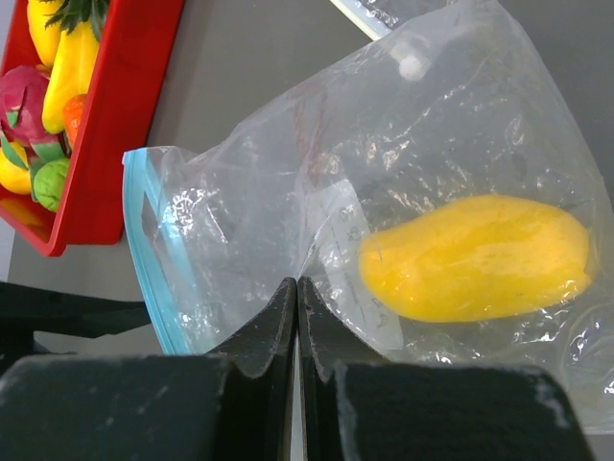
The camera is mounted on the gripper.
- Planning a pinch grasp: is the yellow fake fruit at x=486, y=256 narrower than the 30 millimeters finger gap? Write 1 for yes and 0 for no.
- 0
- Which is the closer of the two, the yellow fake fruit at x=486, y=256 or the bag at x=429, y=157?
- The yellow fake fruit.
